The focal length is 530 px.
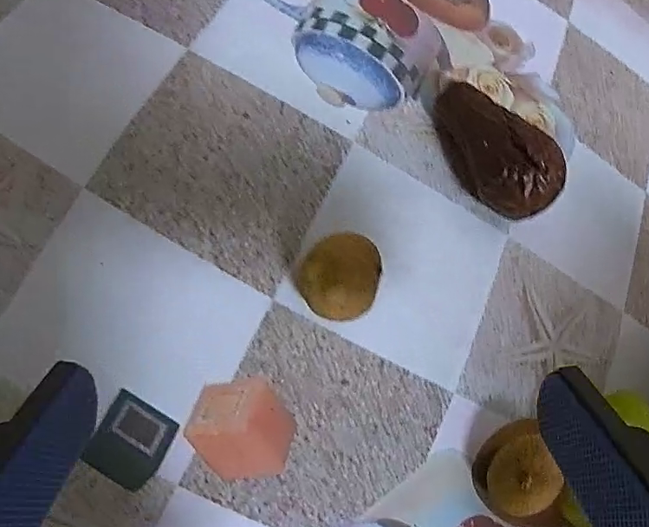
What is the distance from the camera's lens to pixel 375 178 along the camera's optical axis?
173 millimetres

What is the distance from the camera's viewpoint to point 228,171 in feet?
0.519

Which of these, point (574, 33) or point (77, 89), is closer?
point (77, 89)

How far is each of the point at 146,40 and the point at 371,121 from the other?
0.082 meters

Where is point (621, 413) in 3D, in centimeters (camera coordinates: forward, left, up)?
(15.2, -9.8, -5.1)

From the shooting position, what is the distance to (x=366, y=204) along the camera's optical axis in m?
0.170

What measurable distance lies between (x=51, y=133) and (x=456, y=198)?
13.5 centimetres

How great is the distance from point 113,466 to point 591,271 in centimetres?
18.0

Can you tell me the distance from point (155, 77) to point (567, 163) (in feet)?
0.531

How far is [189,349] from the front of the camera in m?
0.143

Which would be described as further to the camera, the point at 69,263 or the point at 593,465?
the point at 69,263

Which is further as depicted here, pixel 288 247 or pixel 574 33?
pixel 574 33

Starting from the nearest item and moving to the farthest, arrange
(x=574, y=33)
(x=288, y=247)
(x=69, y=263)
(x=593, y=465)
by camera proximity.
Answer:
(x=593, y=465) → (x=69, y=263) → (x=288, y=247) → (x=574, y=33)

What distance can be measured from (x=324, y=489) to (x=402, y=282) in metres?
0.068

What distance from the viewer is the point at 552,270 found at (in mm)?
186

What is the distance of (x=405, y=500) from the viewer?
14.9cm

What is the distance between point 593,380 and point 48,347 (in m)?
0.185

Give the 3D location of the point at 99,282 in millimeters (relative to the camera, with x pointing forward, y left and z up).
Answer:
(139, 63, -6)

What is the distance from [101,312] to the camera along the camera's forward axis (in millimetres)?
138

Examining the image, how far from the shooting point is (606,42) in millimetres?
221

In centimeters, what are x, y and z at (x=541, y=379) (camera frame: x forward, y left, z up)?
(17.4, -7.6, -4.2)

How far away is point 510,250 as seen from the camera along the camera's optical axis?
0.182 m

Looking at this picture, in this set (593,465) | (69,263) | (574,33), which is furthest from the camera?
(574,33)
